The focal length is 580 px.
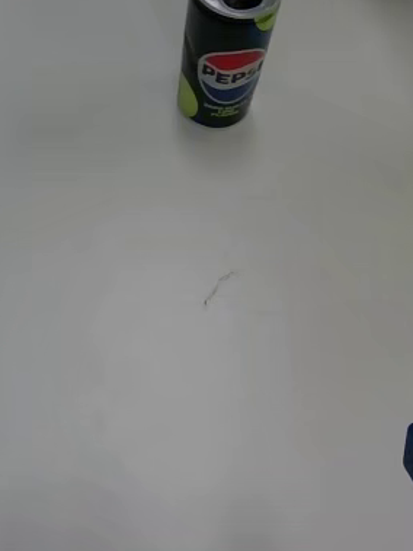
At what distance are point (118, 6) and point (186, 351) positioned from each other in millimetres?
266

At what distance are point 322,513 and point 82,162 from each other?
256 mm

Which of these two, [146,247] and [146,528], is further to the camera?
[146,247]

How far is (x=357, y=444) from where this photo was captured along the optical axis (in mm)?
330

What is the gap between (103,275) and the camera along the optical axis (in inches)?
13.44

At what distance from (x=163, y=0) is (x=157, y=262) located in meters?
0.217

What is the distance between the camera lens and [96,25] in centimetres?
41.3

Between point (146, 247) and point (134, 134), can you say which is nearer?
point (146, 247)

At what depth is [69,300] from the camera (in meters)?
0.331

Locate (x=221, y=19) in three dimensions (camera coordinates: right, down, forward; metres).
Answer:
(0.008, -0.138, 0.310)

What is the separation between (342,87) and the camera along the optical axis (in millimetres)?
429

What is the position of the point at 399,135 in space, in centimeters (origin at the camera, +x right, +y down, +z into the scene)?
(14.0, -10.1, 41.9)

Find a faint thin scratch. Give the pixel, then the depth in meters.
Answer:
(220,287), 0.353 meters

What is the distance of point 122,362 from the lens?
323 mm

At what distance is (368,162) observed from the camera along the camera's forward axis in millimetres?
407

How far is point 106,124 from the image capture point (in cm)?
38.2

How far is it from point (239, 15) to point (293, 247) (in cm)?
14.3

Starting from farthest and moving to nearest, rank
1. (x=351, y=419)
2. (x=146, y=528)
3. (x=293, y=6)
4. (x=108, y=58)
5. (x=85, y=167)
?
(x=293, y=6), (x=108, y=58), (x=85, y=167), (x=351, y=419), (x=146, y=528)
